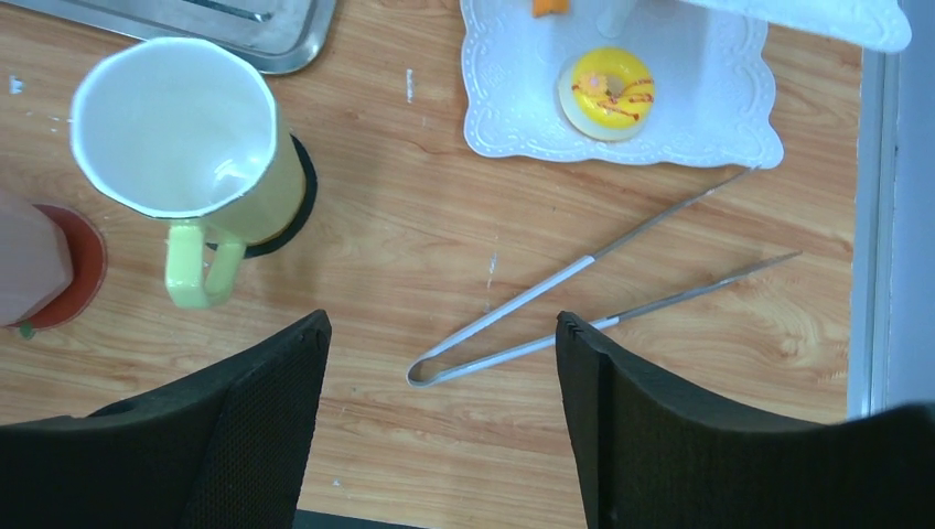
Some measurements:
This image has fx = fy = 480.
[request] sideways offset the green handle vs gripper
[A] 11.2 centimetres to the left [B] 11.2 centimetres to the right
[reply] [A] 11.2 centimetres to the left
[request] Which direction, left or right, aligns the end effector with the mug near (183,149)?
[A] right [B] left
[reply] [B] left
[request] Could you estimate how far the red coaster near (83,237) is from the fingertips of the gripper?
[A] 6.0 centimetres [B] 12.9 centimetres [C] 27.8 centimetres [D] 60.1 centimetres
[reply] [C] 27.8 centimetres
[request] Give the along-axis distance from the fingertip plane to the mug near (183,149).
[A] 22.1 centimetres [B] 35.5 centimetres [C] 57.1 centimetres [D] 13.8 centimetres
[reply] [D] 13.8 centimetres
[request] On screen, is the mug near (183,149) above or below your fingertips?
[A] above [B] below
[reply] [A] above
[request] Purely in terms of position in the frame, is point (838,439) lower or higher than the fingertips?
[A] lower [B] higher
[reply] [A] lower
